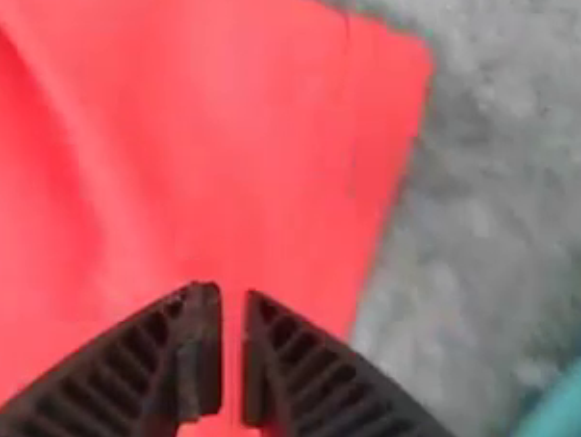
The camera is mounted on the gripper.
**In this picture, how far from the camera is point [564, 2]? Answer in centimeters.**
Roughly 19.4cm from the viewpoint.

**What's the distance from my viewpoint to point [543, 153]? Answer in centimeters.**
It's 20.0cm away.

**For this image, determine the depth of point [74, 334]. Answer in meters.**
0.180m.

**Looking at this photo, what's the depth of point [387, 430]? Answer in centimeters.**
The depth is 10.0cm.

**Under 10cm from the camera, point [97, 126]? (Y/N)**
N

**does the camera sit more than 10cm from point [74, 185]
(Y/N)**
Y

